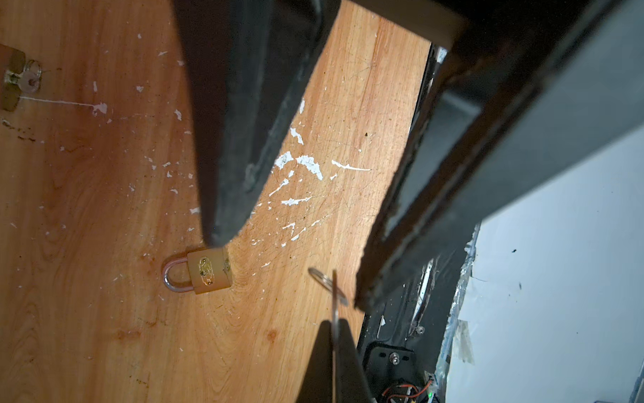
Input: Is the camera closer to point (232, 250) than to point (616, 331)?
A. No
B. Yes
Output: B
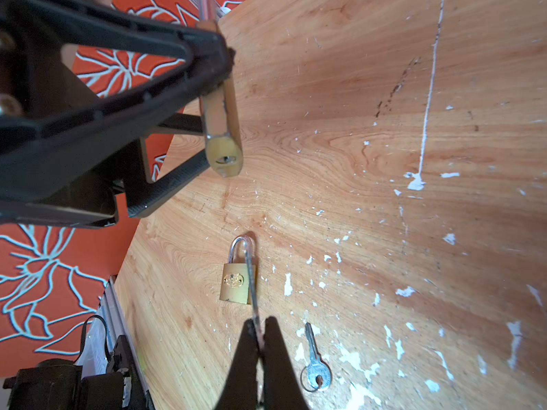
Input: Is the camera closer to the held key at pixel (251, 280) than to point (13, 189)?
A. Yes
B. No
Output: B
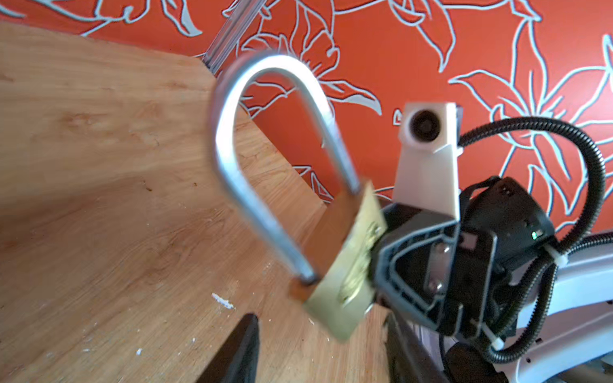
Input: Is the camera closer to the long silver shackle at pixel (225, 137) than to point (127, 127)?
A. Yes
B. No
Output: A
